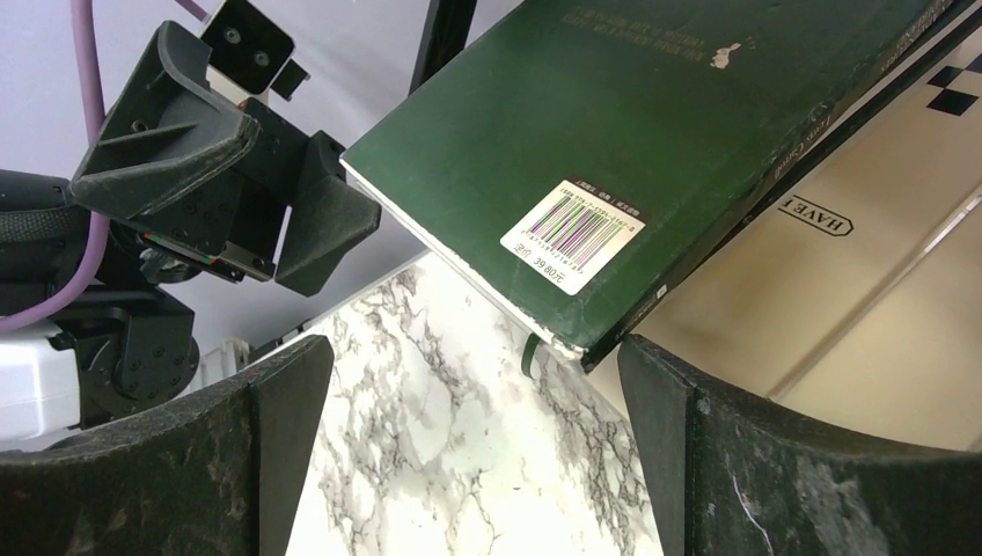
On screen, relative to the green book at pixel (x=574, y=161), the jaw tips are lower.
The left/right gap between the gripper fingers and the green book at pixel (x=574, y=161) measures 0.036 m right.
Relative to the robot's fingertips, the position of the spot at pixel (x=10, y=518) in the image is lower.
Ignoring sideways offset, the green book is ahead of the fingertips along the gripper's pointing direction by 0.063 m.
